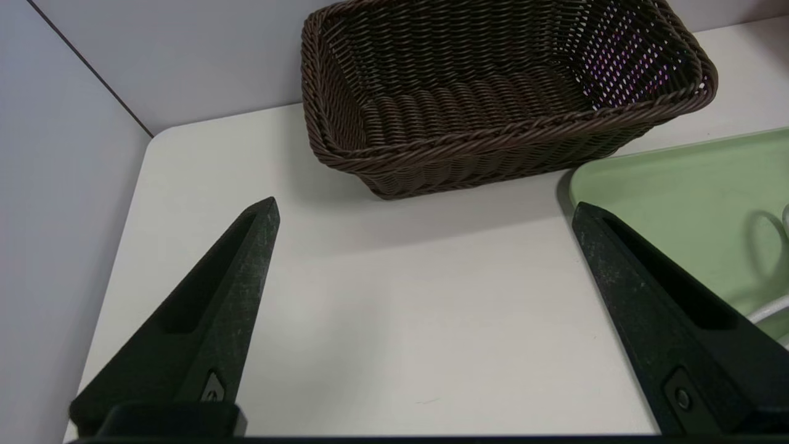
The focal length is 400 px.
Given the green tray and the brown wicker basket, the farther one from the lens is the brown wicker basket.
